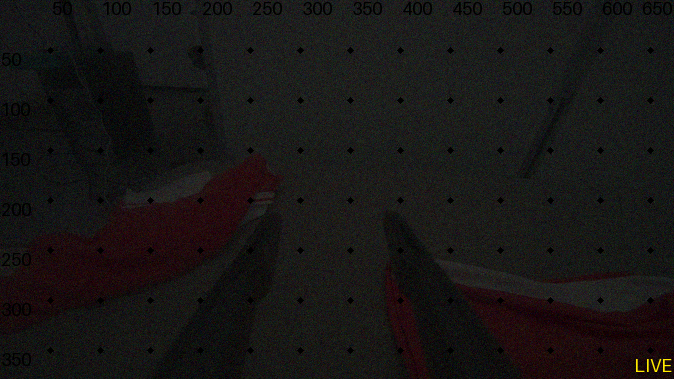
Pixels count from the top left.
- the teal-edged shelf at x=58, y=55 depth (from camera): 0.880 m
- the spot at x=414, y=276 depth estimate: 0.076 m
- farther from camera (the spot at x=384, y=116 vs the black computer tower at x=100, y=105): the black computer tower at x=100, y=105
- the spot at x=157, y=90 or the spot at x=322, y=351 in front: the spot at x=322, y=351
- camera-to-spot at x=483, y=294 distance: 0.252 m
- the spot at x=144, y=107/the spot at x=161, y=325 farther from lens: the spot at x=144, y=107
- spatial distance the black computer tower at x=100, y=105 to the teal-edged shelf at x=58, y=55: 0.262 m
